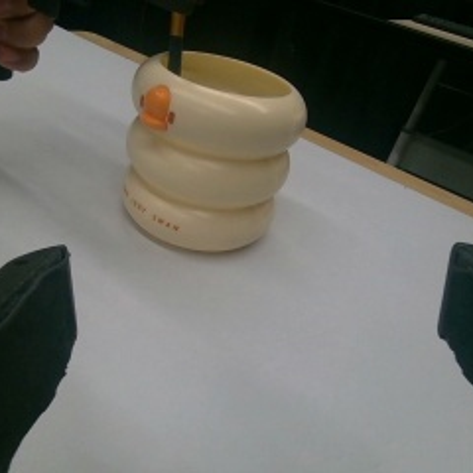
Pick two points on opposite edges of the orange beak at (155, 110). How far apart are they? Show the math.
Real span: about 1.9 cm
Edge pixels: (155, 87), (155, 127)
Span in the image = 127 - 87 = 40 px
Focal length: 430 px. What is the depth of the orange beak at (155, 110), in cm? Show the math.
Depth = focal length * real span / span in the image = 430 * 1.9 / 40 = 20.4 cm
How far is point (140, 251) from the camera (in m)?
0.258
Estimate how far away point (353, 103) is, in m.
1.652
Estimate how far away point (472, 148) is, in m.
1.566
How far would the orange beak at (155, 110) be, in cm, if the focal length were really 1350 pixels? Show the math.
Depth = focal length * real span / span in the image = 1350 * 1.9 / 40 = 64.1 cm
